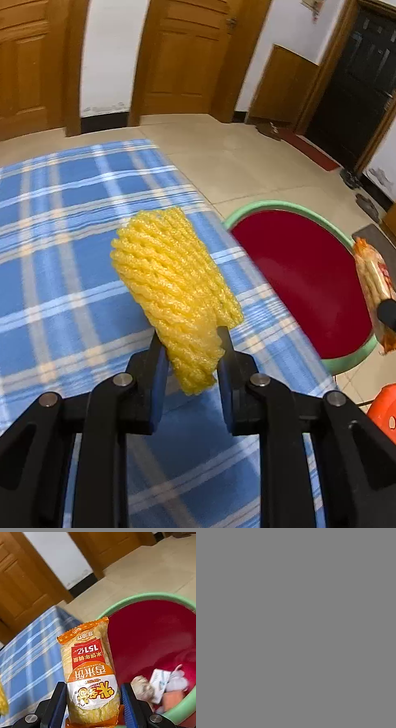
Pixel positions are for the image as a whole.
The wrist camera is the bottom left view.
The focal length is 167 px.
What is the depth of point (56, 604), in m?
1.984
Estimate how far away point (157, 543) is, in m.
1.776
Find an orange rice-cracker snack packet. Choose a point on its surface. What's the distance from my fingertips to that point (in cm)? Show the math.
Where the fingertips would meet: at (96, 689), depth ≈ 12.9 cm
Orange rice-cracker snack packet: at (89, 674), depth ≈ 11.5 cm
Ahead = object depth - fingertip depth = 11.5 - 12.9 = -1.4 cm
Right of the fingertips ≈ -0.5 cm
Down from the fingertips ≈ -1.5 cm
Straight-line distance = √(ahead² + right² + down²) = √((-1.4)² + (-0.5)² + (-1.5)²) = 2.1 cm
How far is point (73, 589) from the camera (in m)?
1.774
